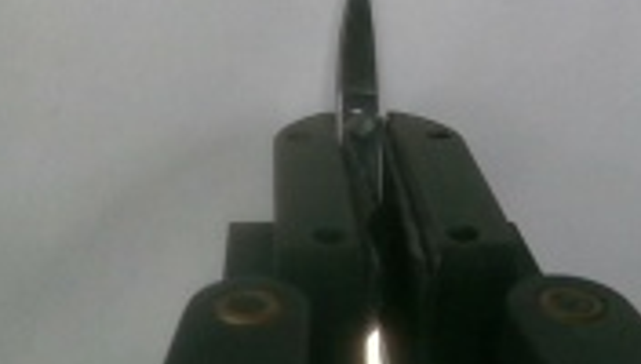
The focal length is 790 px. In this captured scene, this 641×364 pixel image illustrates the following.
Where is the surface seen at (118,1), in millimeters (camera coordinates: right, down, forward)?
(-30, -27, 115)

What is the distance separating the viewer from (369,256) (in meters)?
0.084

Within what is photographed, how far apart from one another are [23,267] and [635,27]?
3.93 inches

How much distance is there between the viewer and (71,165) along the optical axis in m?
0.112

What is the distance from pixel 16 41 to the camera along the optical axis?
0.370 ft

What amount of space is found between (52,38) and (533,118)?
73mm

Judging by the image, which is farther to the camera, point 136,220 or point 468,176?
point 136,220

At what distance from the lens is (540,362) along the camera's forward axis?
6.5cm

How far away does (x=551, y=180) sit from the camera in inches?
4.77

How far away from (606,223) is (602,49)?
0.027 metres

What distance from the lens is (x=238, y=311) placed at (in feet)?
0.233

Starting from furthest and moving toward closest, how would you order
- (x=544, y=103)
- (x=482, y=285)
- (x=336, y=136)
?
(x=544, y=103)
(x=336, y=136)
(x=482, y=285)

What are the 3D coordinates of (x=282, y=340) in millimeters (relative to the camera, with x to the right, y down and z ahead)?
(-3, 13, 67)

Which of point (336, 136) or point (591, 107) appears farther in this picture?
point (591, 107)

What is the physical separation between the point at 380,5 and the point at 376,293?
0.169 ft

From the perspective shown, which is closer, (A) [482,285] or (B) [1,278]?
(A) [482,285]

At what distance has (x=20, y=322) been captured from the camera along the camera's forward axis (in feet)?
0.359

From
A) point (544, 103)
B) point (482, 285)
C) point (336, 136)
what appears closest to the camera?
point (482, 285)

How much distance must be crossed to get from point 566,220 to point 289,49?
1.92 inches

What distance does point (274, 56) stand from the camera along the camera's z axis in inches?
4.62

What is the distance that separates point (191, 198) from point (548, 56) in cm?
5.9

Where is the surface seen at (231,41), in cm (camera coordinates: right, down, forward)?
(-1.3, -2.1, 11.7)

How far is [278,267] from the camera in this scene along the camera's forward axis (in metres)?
0.078
